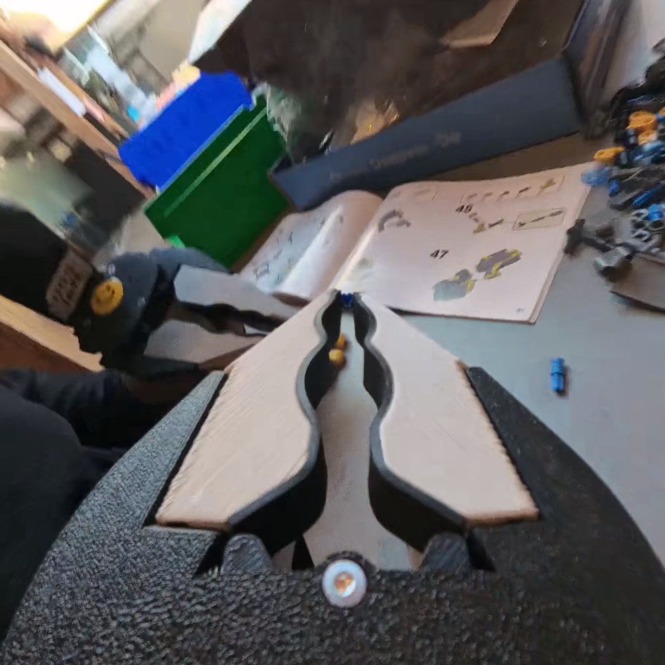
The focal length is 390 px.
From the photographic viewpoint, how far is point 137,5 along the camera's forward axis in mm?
4937

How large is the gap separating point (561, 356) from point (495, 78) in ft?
0.689

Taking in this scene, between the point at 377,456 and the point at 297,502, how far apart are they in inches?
0.66

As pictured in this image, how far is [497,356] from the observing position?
7.92 inches

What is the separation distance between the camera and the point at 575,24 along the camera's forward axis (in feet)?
0.782

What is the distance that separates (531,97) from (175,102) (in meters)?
0.713

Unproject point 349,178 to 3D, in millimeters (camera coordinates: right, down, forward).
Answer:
(19, -158, 403)

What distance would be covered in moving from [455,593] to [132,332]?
0.249 meters

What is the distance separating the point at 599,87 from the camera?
27.5cm

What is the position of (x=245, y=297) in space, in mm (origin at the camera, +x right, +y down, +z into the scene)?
(-53, -21, 242)

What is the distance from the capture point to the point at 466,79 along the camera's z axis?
0.278 metres

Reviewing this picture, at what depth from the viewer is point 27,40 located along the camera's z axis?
469.1 cm

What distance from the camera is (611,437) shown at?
0.148 m

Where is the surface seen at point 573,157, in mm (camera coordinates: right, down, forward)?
(163, -117, 255)

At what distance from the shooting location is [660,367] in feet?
0.499

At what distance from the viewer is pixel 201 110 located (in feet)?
2.547
